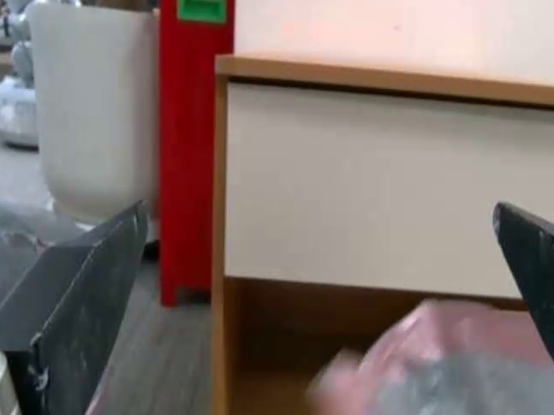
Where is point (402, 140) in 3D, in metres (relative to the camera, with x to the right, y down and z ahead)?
(0.115, -0.046, 0.385)

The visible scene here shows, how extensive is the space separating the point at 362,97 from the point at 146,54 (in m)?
0.719

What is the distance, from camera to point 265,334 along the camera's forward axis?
0.758 m

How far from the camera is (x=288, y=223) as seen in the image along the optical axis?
1.325ft

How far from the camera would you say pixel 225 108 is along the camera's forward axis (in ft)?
1.282

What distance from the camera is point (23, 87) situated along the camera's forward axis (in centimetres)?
203.6

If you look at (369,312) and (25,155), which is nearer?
(369,312)

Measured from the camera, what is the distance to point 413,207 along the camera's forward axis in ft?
1.305

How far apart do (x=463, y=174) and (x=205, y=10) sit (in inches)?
23.48

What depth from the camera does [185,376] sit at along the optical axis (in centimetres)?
75.1

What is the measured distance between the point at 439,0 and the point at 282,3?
0.252 meters

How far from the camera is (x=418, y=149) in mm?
387

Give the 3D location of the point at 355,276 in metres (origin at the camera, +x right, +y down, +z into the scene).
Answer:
(0.077, 0.051, 0.412)

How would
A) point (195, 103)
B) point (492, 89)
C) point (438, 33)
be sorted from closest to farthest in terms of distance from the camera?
1. point (492, 89)
2. point (438, 33)
3. point (195, 103)

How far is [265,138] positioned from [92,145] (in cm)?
71.4

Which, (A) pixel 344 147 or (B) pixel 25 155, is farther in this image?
(B) pixel 25 155

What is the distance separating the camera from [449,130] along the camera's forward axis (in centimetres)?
38.3

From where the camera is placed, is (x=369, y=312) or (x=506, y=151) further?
(x=369, y=312)

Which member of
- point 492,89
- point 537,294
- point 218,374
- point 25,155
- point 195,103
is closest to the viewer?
point 537,294

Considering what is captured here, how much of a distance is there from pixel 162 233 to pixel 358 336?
44.3 centimetres

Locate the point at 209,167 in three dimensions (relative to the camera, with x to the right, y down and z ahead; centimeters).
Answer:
(-14.2, -6.3, 88.6)

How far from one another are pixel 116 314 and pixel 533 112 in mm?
398

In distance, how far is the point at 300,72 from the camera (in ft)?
1.212
